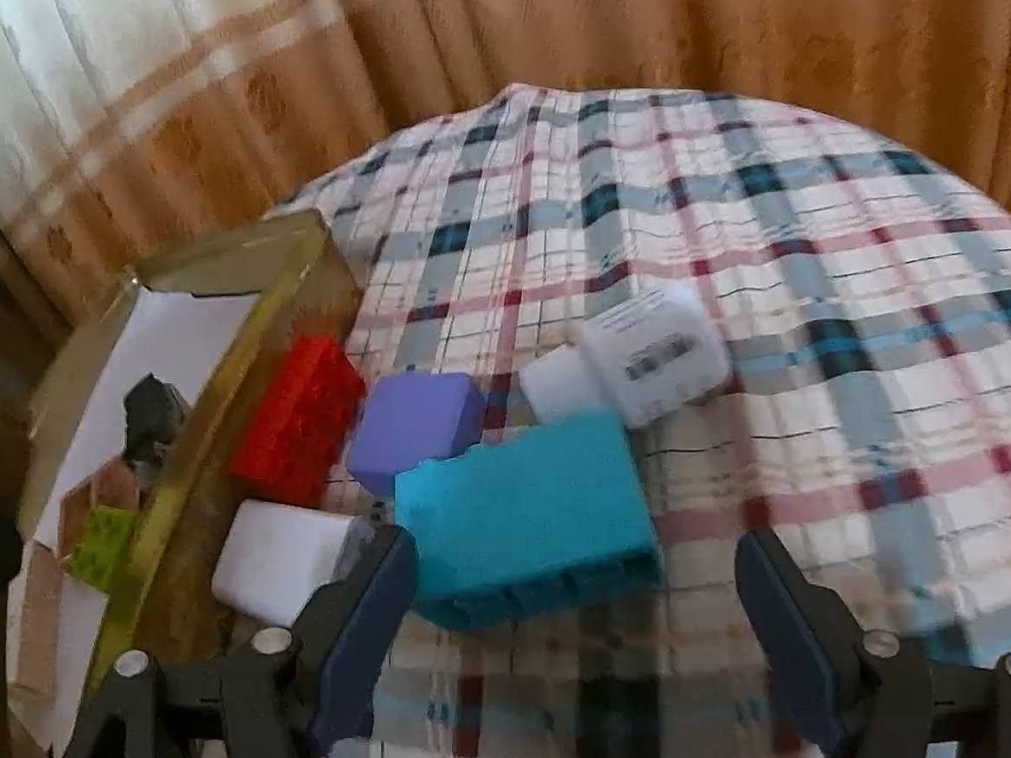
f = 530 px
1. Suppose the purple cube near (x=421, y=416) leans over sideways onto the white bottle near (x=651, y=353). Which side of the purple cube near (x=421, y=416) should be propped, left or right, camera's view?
right
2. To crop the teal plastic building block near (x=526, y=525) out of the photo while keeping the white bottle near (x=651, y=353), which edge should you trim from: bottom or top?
bottom
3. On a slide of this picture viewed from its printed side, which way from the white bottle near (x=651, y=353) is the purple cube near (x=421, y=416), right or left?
left
